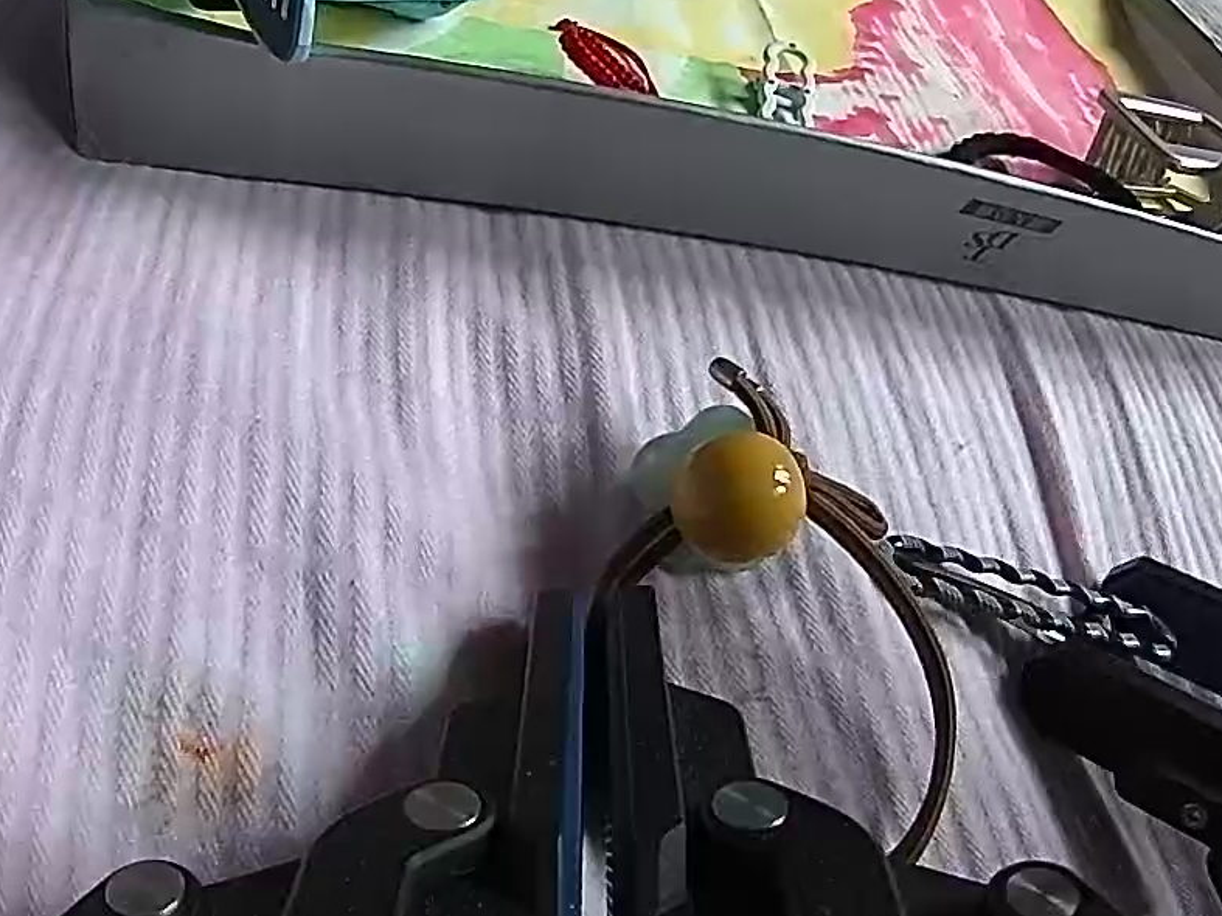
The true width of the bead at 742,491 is 1.8 centimeters.
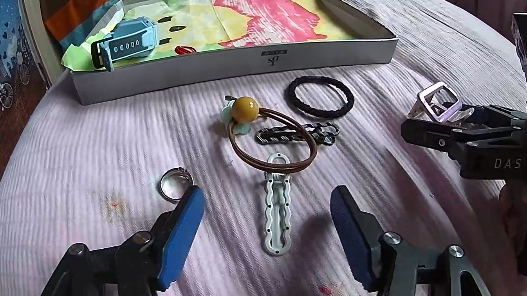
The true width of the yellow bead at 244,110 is 1.8 centimeters.
